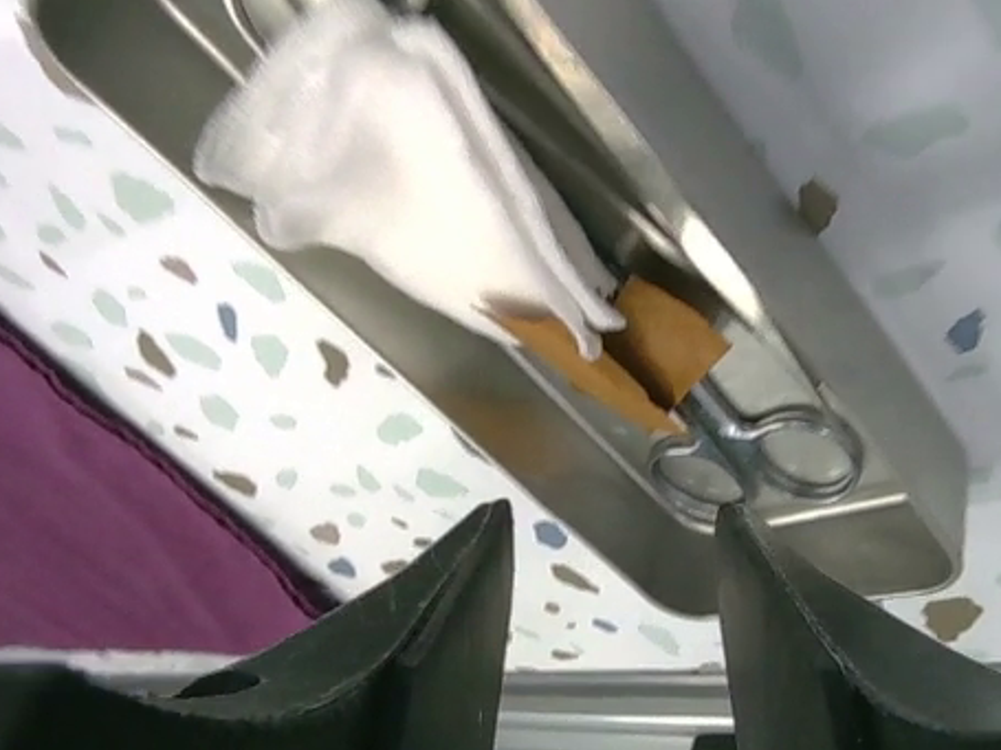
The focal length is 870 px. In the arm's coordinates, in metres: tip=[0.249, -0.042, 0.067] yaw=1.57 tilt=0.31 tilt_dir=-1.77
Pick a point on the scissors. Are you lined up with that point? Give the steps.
Scissors: at (722, 438)
Spot straight below the gripper: (685, 336)
Gap right in the picture: about 0.008 m
Gap up in the picture: about -0.042 m
Picture right, in the arm's axes = (cos(yaw), sin(yaw)) = (cos(1.57), sin(1.57)) = (0.001, 1.000)
Picture up, in the arm's axes = (-sin(yaw), cos(yaw)) = (-1.000, 0.001)
Move = gap right * picture right + gap up * picture up = 0.008 * (0.001, 1.000) + (-0.042) * (-1.000, 0.001) = (0.042, 0.008) m
Goal = tip + move = (0.249, -0.042) + (0.042, 0.008) = (0.291, -0.034) m
Distance to move = sqrt(0.042^2 + 0.008^2) = 0.043 m
Lined up (within 0.02 m)? 0.043 >= 0.02, so no
